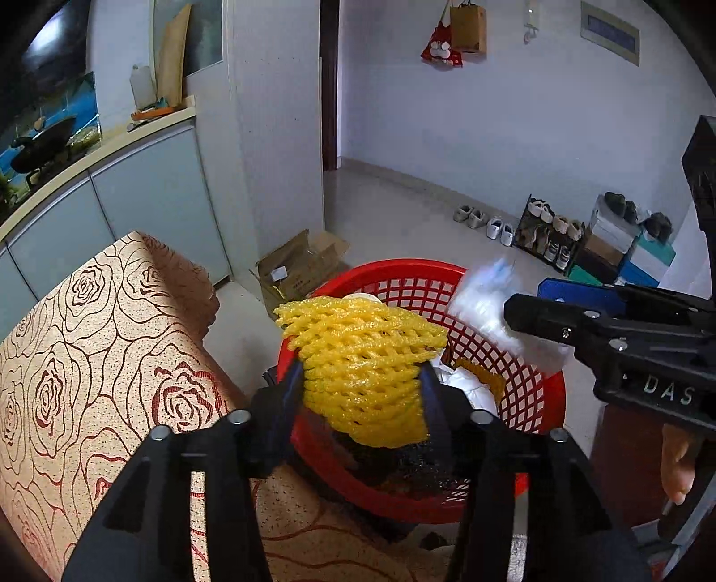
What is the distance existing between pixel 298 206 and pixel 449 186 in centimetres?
127.9

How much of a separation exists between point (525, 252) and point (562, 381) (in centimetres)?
158.5

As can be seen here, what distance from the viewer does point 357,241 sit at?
1410 millimetres

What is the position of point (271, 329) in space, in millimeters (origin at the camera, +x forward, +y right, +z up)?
(1008, -326, -121)

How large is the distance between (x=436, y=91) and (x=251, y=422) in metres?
1.926

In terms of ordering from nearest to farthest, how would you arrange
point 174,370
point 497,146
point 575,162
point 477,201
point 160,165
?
point 174,370 < point 160,165 < point 575,162 < point 497,146 < point 477,201

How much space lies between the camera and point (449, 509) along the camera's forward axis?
0.341 ft

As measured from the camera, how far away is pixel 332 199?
173.7cm

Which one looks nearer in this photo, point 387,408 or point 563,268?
point 387,408

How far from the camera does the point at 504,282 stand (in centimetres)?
14.1

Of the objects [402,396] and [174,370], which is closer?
[402,396]

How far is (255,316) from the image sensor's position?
3.449 feet

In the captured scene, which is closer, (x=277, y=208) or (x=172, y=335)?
(x=172, y=335)

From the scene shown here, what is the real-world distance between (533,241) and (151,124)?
6.114 ft

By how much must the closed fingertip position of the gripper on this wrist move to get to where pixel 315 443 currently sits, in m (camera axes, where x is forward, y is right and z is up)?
(0.001, -0.022, -0.043)

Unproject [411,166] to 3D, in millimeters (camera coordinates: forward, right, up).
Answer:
(1836, 394, 957)

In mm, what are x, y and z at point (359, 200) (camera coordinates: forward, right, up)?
(1726, 10, 631)

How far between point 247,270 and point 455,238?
1110mm

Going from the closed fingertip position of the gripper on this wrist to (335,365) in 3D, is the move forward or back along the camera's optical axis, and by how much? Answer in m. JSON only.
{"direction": "back", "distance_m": 0.027}

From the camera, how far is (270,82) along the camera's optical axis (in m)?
0.545

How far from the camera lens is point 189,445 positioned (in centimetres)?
6.6

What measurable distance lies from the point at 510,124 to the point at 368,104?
1.040 m

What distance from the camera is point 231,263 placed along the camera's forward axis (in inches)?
42.78

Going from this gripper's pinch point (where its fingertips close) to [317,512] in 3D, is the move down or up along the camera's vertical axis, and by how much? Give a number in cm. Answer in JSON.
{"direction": "down", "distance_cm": 6.9}

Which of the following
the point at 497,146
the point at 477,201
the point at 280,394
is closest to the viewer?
the point at 280,394

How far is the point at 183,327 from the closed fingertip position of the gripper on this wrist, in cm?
13.9

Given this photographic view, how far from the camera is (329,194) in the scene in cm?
179.1
